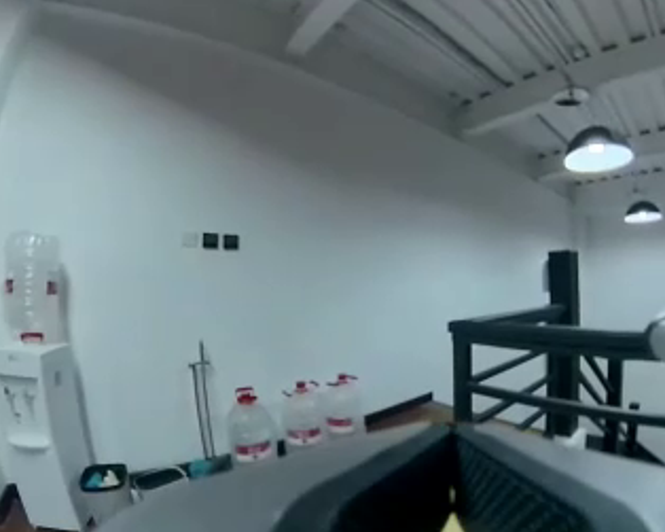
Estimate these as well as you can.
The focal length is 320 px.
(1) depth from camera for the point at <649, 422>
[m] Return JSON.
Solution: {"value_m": 0.47}
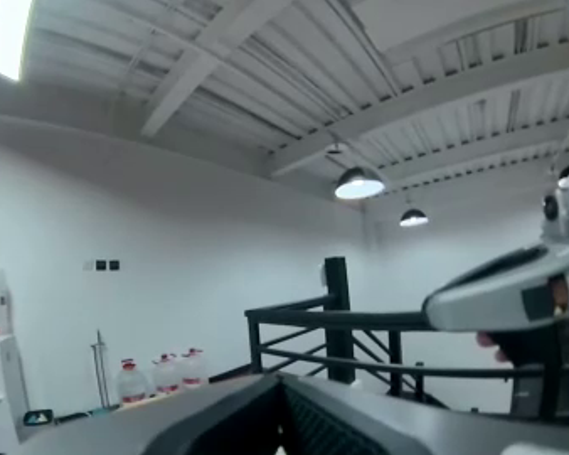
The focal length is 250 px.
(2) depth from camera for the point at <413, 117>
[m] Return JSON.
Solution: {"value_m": 2.35}
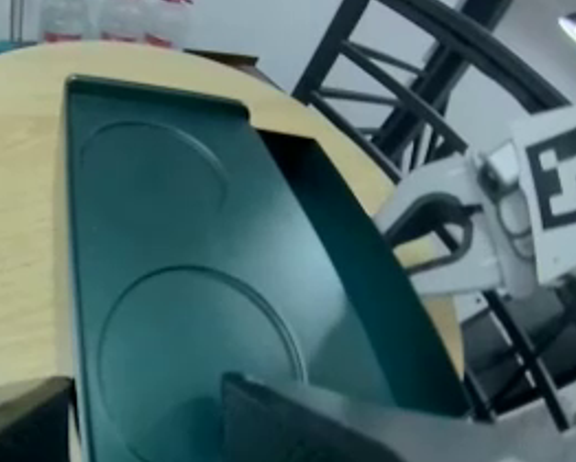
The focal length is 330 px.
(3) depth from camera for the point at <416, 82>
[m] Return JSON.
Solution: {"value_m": 1.55}
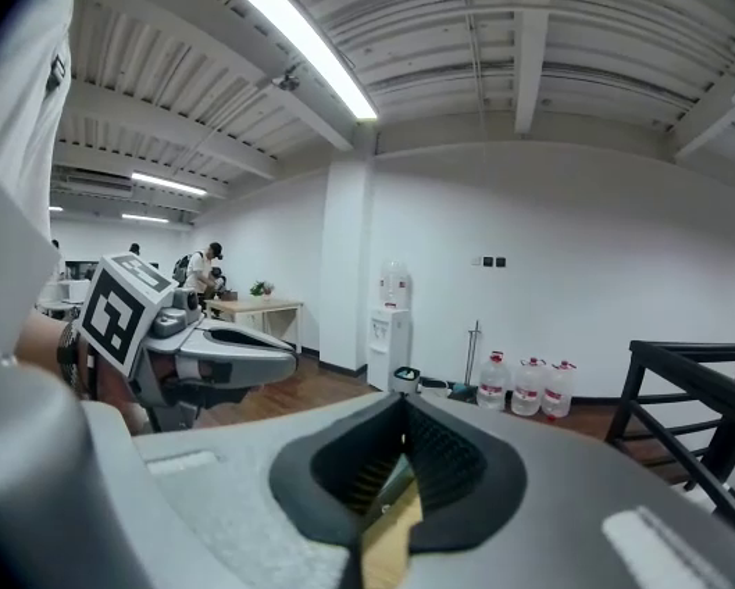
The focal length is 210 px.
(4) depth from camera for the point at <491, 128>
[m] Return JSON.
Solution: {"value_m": 1.42}
